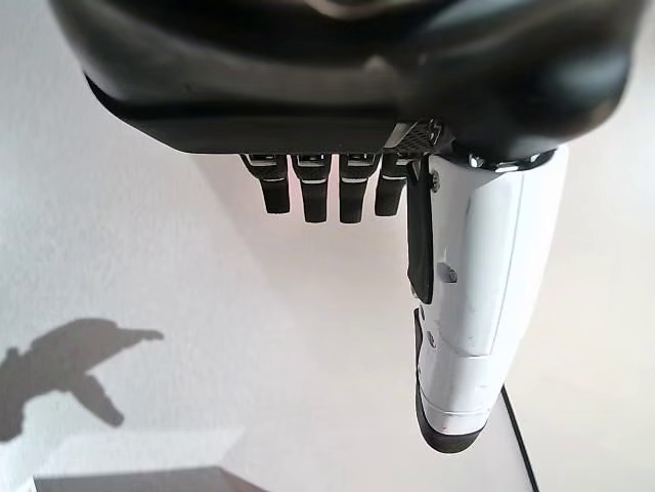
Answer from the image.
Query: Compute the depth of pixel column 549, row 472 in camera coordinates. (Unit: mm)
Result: Roughly 1339 mm from the viewpoint.
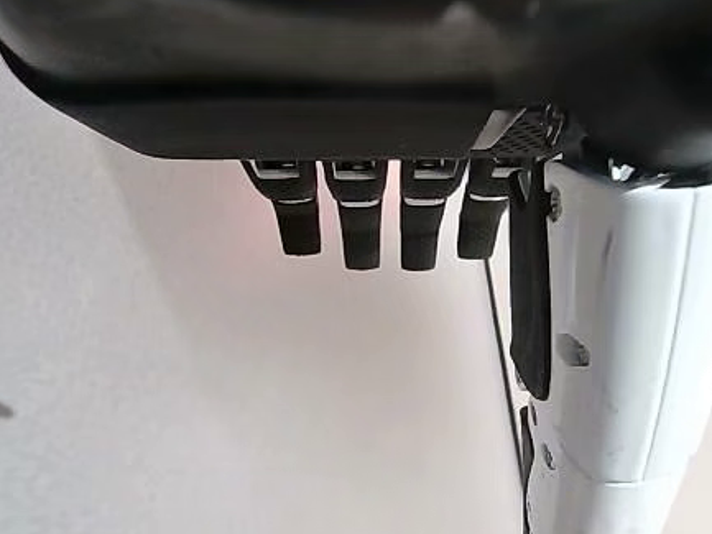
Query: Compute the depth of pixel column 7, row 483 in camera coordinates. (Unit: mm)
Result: Roughly 598 mm from the viewpoint.
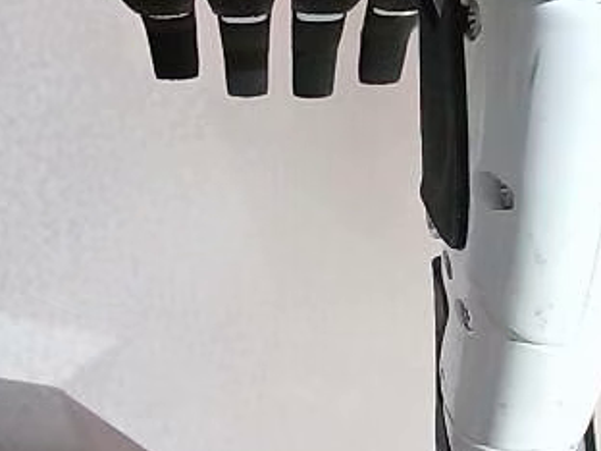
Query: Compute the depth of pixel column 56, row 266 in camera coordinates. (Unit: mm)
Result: Roughly 655 mm from the viewpoint.
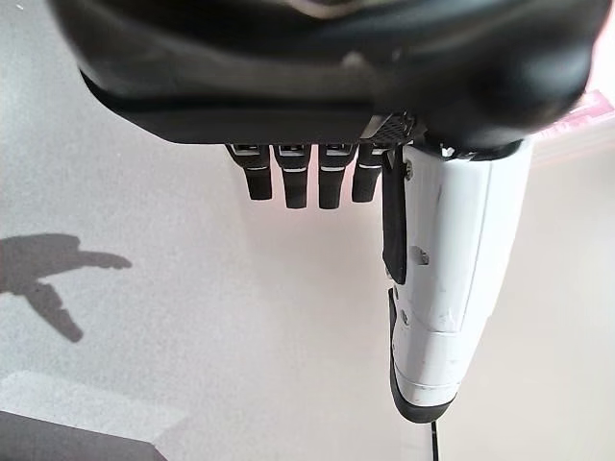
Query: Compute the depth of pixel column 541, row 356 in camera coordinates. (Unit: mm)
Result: Roughly 1437 mm from the viewpoint.
